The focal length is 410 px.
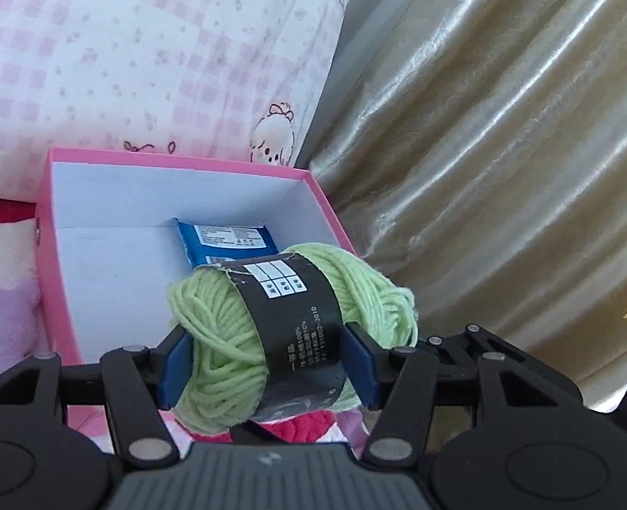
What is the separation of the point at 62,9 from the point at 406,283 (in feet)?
2.195

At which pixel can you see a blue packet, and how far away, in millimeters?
[225,239], 443 millimeters

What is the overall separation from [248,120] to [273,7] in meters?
0.138

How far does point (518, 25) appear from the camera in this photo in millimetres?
534

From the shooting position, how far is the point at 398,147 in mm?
709

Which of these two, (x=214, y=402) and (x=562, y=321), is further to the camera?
(x=562, y=321)

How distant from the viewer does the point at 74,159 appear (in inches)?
10.80

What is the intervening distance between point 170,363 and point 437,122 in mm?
653

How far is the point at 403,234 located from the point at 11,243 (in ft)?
1.984

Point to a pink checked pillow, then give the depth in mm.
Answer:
[72,33], 265 mm

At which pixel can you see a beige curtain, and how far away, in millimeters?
(511, 143), 591 millimeters

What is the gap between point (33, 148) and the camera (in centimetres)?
28.2

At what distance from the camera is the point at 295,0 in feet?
1.396

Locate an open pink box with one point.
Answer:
(176, 159)

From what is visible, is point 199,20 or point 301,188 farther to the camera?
point 301,188

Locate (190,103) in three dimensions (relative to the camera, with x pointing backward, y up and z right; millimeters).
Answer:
(-389, 157, -125)

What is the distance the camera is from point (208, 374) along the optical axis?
13.0 cm

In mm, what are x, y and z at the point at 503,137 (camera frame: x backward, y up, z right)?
(-582, 181, 306)

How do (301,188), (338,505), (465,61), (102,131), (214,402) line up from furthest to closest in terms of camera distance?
1. (465,61)
2. (301,188)
3. (102,131)
4. (214,402)
5. (338,505)

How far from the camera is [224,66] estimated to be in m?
0.398

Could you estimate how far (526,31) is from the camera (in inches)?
20.49
